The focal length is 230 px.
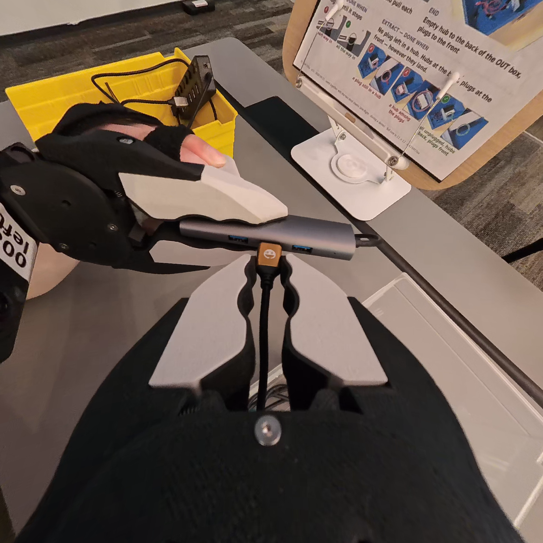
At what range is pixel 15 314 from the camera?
109 mm

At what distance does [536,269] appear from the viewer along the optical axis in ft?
4.20

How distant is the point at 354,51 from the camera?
295 millimetres

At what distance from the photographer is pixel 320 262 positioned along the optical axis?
38.8cm

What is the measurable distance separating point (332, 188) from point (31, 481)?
0.58m

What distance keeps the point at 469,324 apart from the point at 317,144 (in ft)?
1.45

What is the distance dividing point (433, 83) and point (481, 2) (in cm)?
6.1

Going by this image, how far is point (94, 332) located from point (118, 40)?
2699 mm

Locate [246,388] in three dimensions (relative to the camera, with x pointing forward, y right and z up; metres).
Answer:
(0.292, -0.032, -0.150)

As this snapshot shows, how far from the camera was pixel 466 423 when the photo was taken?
11.47 inches

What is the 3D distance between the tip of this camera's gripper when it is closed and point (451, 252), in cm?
42.9

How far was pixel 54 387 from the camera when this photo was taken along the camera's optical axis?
0.939ft

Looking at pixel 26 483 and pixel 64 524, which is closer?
pixel 64 524

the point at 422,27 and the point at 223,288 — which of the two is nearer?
the point at 223,288

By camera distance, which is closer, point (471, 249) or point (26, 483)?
point (26, 483)

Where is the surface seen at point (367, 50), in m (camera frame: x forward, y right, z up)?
(0.286, 0.120, 0.277)

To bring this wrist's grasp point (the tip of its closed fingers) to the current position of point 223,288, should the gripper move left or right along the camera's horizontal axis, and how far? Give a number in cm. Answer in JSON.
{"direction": "left", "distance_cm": 2.0}

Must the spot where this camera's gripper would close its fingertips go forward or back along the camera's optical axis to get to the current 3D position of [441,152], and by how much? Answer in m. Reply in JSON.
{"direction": "forward", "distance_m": 0.125}

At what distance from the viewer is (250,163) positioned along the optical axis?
463 millimetres

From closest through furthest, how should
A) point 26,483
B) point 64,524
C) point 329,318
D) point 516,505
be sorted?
1. point 64,524
2. point 329,318
3. point 516,505
4. point 26,483

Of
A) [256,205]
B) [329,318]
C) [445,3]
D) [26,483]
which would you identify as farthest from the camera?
[26,483]

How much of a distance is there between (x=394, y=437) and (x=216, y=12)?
11.072 ft

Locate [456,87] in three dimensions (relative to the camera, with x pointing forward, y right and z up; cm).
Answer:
(24.6, 19.9, 19.8)

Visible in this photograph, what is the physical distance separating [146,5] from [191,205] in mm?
3133

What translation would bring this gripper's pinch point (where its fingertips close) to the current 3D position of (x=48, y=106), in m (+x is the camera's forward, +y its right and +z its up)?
(0.230, -0.367, 0.265)

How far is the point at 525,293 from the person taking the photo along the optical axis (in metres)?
0.40

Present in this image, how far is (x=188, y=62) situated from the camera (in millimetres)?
407
